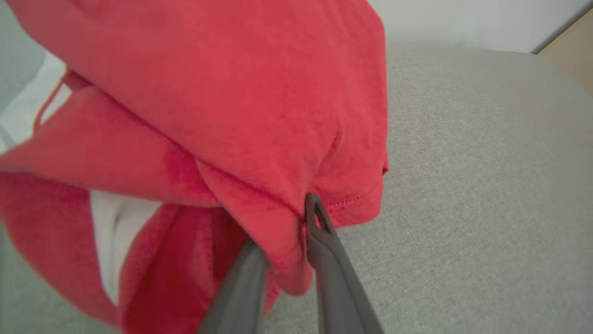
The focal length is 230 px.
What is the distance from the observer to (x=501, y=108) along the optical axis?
236 mm

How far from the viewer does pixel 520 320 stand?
13.6cm

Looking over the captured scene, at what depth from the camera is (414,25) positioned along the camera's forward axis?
1.301ft

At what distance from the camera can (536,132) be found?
0.227m

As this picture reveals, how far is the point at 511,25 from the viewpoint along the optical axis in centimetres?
44.9

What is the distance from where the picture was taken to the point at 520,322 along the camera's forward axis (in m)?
0.135
